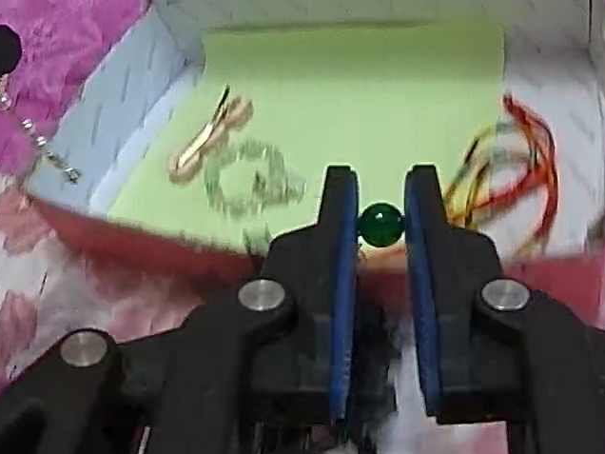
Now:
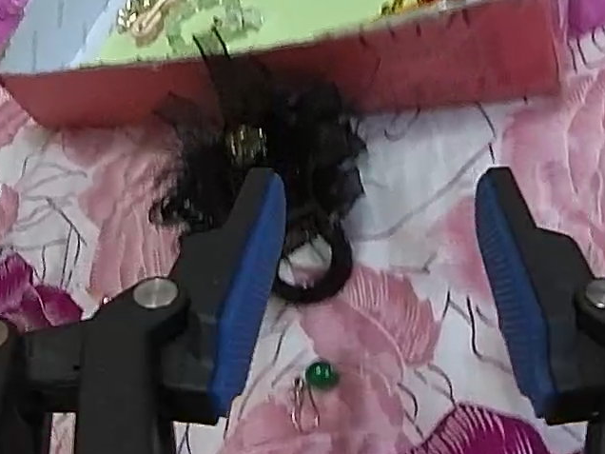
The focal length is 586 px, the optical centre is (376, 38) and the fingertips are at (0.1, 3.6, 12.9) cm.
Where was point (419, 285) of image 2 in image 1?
out of view
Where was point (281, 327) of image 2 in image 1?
out of view
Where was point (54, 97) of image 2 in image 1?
[83, 233]
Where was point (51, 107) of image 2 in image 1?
[78, 237]
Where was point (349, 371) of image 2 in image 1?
out of view
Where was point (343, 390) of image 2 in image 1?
out of view
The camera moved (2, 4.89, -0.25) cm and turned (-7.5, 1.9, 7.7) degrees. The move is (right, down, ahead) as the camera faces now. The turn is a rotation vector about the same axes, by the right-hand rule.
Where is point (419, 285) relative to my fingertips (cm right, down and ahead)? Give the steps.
Match in image 1: out of view, so can't triangulate
Estimated depth ≈ 16.8 cm
Right of the camera ≈ 1.3 cm
Down from the camera ≈ 7.5 cm
From the fingertips = (right, down, depth) - fingertips = (1.3, 7.5, 16.8) - (0.1, 3.6, 12.9) = (1.2, 3.9, 3.9) cm
Would the fingertips close on that exact spot? no
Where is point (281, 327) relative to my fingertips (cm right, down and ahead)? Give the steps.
Match in image 1: out of view, so can't triangulate
Estimated depth ≈ 17.2 cm
Right of the camera ≈ -3.1 cm
Down from the camera ≈ 9.4 cm
From the fingertips = (right, down, depth) - fingertips = (-3.1, 9.4, 17.2) - (0.1, 3.6, 12.9) = (-3.2, 5.8, 4.3) cm
Would the fingertips close on that exact spot? no
